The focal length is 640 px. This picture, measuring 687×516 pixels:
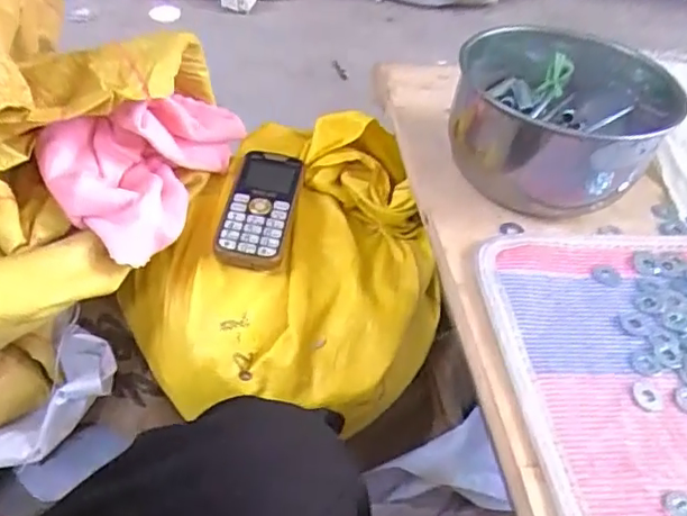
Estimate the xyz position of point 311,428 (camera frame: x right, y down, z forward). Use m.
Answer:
(-0.021, 0.108, 0.403)

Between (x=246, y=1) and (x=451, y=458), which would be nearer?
(x=451, y=458)

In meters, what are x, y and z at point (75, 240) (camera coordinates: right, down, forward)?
(-0.210, -0.014, 0.480)

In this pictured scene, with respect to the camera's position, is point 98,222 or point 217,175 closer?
point 98,222

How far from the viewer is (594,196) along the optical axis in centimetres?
50.9

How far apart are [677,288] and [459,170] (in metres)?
0.19

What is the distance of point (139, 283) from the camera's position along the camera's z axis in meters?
0.54

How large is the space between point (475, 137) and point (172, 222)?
279 mm

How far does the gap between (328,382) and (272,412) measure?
0.336 feet

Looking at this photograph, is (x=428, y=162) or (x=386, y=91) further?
(x=386, y=91)

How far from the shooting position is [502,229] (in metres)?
0.50

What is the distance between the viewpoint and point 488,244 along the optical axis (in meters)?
0.48

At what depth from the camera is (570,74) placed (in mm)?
584

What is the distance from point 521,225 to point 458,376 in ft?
0.56

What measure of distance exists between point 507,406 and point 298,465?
0.14 metres

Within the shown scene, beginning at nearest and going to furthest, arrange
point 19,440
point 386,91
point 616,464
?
point 616,464, point 19,440, point 386,91

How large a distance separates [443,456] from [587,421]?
19.0cm

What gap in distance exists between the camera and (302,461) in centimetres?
40.3

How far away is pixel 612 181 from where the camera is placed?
505 mm

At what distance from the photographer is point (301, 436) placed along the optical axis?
403 millimetres

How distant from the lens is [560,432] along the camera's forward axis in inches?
14.84

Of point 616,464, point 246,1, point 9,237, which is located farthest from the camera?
point 246,1

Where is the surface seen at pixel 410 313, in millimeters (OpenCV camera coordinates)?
(53, 45, 529)
